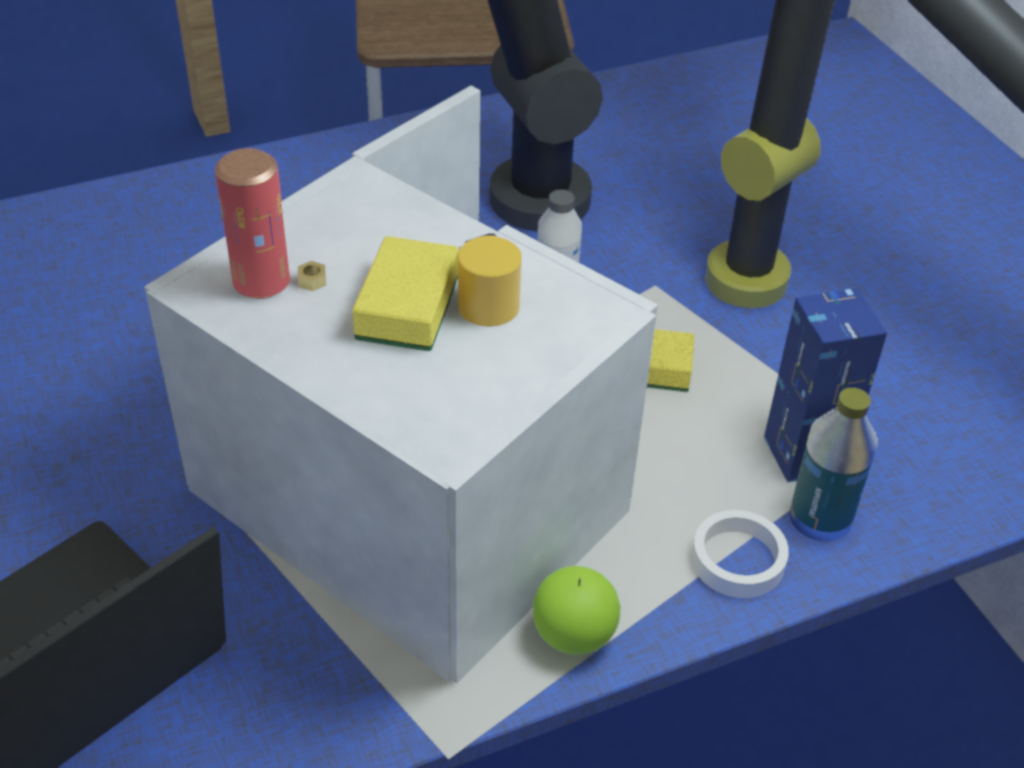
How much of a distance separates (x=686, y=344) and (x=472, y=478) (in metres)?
0.543

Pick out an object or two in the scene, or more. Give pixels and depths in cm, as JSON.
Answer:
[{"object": "nut", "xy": [312, 276], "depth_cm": 123.1}]

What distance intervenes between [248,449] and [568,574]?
326 millimetres

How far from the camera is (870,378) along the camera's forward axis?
136.3cm

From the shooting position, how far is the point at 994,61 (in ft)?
4.168

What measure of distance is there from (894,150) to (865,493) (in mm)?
671

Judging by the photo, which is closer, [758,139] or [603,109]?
[758,139]

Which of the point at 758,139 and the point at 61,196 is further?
the point at 61,196

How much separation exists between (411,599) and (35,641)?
366mm

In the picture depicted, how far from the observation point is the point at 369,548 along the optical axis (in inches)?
47.94

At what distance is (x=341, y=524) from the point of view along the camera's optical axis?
122.8cm

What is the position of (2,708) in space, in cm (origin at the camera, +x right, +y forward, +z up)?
(-40.2, 105.4, -25.6)

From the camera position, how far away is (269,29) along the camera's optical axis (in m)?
3.619

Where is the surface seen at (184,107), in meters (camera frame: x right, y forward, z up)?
(-0.817, 3.338, 0.690)

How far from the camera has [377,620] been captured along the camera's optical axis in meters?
1.292

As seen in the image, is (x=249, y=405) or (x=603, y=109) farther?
(x=603, y=109)

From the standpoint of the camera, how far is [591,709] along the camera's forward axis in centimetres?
126.5

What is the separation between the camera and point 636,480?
145.0cm
